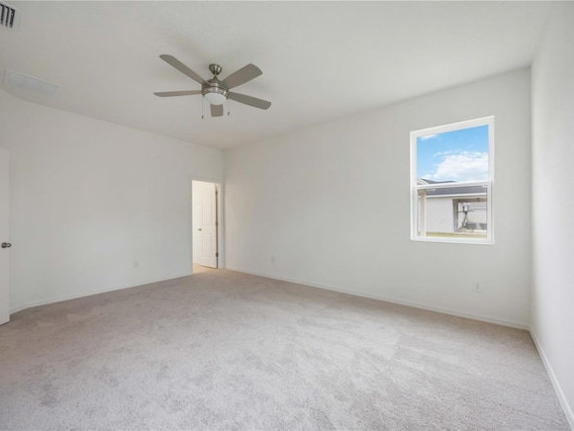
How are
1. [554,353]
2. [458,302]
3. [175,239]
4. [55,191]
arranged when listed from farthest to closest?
[175,239]
[55,191]
[458,302]
[554,353]

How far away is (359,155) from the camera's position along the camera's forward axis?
3.94 meters

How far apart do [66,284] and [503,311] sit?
5.81m

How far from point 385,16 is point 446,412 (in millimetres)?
2857

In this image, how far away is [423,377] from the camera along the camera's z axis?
6.41 ft

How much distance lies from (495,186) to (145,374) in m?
3.93

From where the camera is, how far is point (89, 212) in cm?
408

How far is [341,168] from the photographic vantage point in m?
4.16

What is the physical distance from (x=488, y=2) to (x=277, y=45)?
5.40 feet

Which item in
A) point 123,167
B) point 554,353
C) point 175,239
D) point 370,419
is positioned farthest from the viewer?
point 175,239

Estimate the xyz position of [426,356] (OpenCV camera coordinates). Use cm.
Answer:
(125, 125, 225)

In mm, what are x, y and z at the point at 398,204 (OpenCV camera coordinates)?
(1573, -149, 3562)

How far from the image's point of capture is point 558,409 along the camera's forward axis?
1.62m

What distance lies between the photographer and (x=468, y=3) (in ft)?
6.17

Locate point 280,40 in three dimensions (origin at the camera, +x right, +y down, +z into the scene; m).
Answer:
(-0.06, -1.56, 2.27)

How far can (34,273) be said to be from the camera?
3556 millimetres

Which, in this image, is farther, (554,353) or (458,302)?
(458,302)

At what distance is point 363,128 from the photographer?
12.8 ft

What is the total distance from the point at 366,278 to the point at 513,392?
7.05 feet

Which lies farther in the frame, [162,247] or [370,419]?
[162,247]

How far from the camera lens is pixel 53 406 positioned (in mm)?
1690

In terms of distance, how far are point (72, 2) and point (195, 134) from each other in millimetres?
2982

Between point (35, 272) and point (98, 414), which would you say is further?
point (35, 272)
